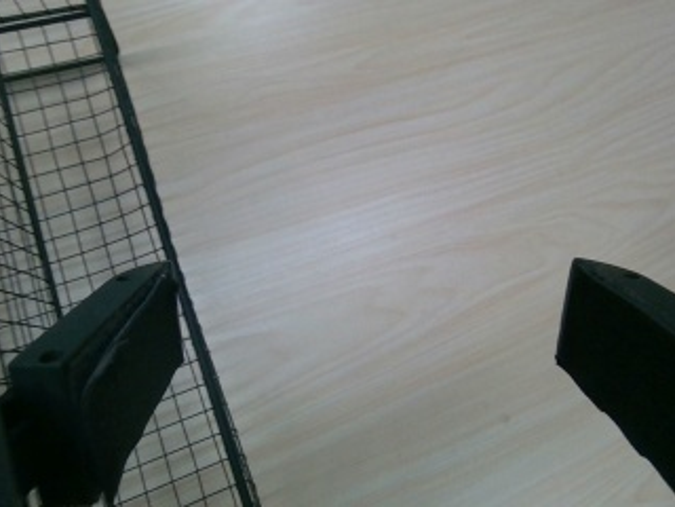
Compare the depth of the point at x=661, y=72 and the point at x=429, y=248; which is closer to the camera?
The nearer one is the point at x=429, y=248.
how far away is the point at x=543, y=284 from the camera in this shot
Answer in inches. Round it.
I'd say 13 inches.
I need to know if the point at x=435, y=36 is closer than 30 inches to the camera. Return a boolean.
true
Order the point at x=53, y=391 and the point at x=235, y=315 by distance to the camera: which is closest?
The point at x=53, y=391 sits closer.
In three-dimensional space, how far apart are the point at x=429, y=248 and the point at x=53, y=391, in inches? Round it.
11 inches or so.
